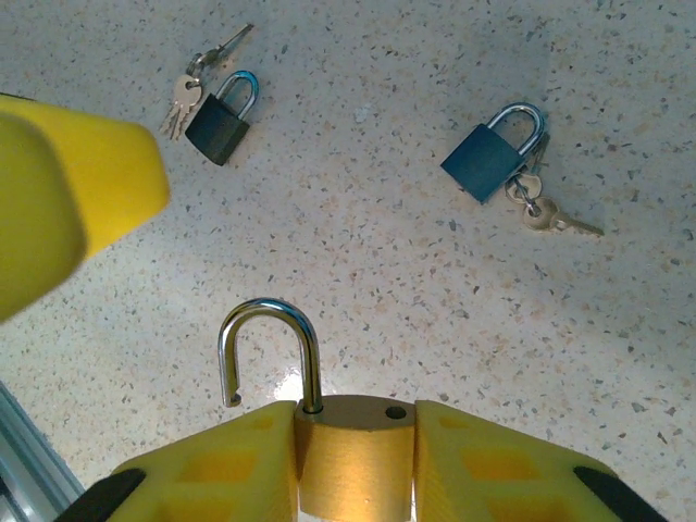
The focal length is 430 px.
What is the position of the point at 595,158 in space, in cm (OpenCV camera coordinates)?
(9.7, -4.2, 16.6)

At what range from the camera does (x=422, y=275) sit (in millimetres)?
191

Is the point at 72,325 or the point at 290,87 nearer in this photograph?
the point at 290,87

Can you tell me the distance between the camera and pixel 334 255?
20.9 centimetres

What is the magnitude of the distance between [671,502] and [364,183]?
172mm

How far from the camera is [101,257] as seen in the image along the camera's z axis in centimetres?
27.9

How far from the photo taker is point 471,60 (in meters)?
0.189

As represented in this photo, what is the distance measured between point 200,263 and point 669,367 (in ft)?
0.735

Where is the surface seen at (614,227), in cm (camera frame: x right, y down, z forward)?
(10.2, -1.4, 16.1)

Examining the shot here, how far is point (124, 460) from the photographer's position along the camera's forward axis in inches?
10.10

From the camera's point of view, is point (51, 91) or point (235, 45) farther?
point (51, 91)

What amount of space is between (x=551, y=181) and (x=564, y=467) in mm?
136

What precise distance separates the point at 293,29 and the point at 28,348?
285 mm

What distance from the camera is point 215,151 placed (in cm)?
23.2

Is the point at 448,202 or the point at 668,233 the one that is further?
the point at 448,202

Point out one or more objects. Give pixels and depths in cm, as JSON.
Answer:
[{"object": "brass padlock", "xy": [353, 458], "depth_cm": 8.0}, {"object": "blue padlock", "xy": [492, 152], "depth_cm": 17.2}, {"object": "dark padlock", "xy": [219, 124], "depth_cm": 23.1}]

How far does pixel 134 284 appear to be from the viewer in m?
0.265

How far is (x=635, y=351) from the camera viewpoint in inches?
6.13
